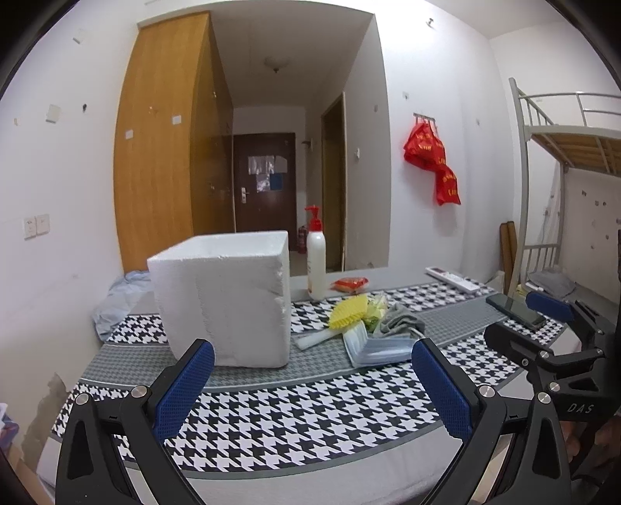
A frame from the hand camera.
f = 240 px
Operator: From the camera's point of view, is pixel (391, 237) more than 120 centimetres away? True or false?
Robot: True.
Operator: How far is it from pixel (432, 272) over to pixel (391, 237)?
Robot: Roughly 94.1 centimetres in a straight line.
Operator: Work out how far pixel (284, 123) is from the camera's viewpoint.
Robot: The camera is 345.6 centimetres from pixel (284, 123).
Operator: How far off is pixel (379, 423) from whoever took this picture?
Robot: Around 21.2 centimetres.
